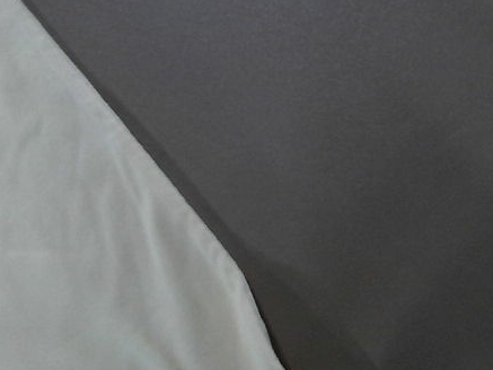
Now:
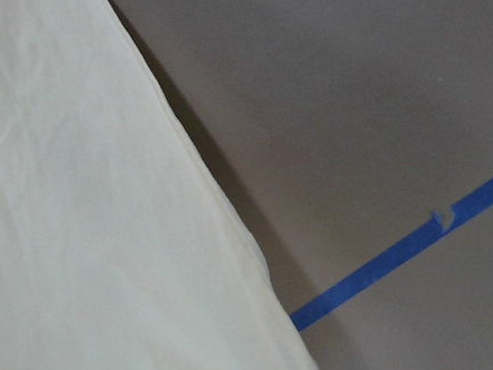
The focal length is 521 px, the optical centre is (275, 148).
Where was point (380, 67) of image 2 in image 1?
[420, 168]
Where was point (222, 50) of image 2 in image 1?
[178, 136]
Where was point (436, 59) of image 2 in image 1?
out of view
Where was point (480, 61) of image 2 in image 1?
out of view
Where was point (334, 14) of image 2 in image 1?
[348, 88]
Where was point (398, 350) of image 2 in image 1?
out of view
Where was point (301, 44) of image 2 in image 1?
[298, 131]
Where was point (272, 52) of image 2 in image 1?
[253, 141]
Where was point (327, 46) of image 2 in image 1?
[338, 135]
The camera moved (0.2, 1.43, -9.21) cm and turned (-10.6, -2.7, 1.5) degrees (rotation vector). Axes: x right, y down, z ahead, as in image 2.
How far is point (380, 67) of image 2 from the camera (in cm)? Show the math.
In image 1: (420, 168)
Lens distortion: small
Corrected for the turn = (420, 168) rotated by (10.6, 2.7, -1.5) degrees = (448, 66)
Parallax in x = 448 − 380 = 68 px
Pixels from centre = 448 − 275 = 173 px
Depth = (focal length × move right − pixels from centre × move ahead) / parallax = (521 × 0.2 − 173 × (-9.21)) / 68 = (104.2 − (-1593.33)) / 68 = 1697.53 / 68 = 25.0 cm
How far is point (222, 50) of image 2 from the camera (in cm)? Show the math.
In image 1: (178, 136)
Lens distortion: small
Corrected for the turn = (178, 136) rotated by (10.6, 2.7, -1.5) degrees = (200, 41)
Parallax in x = 200 − 222 = -22 px
Pixels from centre = 200 − 275 = -75 px
Depth = (focal length × move right − pixels from centre × move ahead) / parallax = (521 × 0.2 − (-75) × (-9.21)) / (-22) = (104.2 − 690.75) / (-22) = -586.55 / (-22) = 26.7 cm
